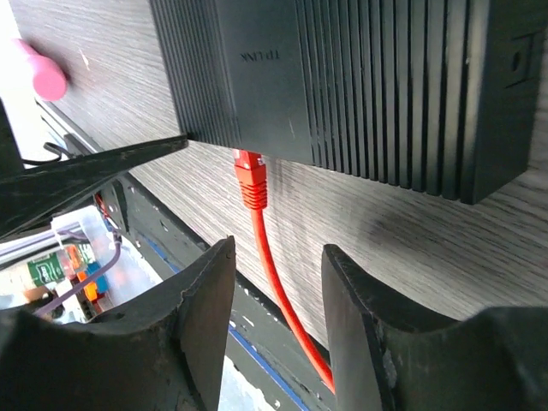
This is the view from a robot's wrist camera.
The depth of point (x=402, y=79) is 8 centimeters.
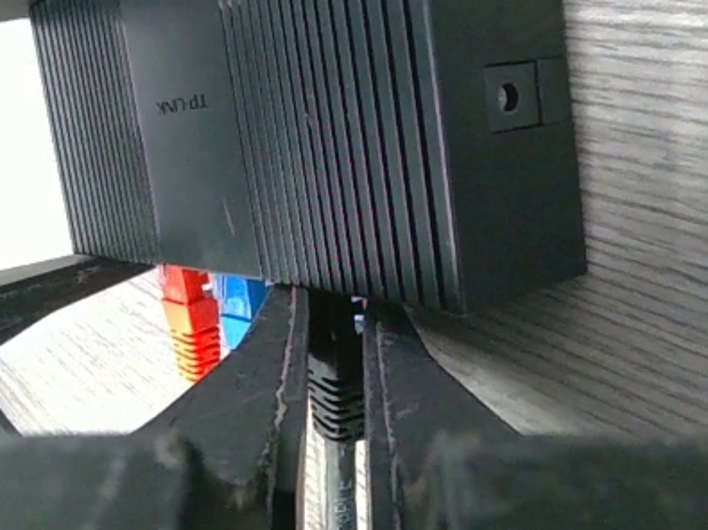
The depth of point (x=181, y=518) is 4 centimeters.
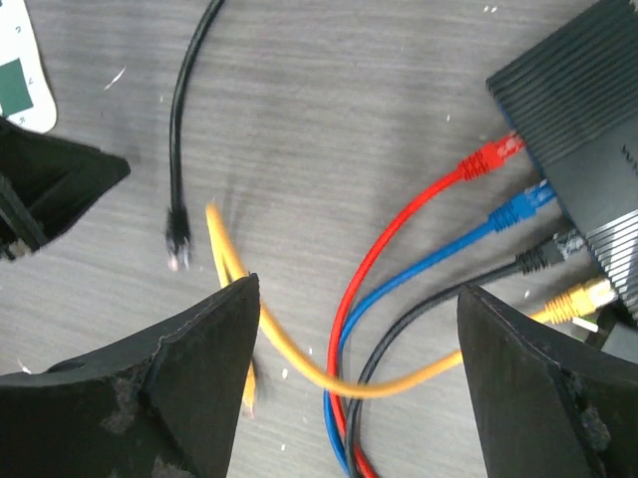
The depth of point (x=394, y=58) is 24 centimeters.
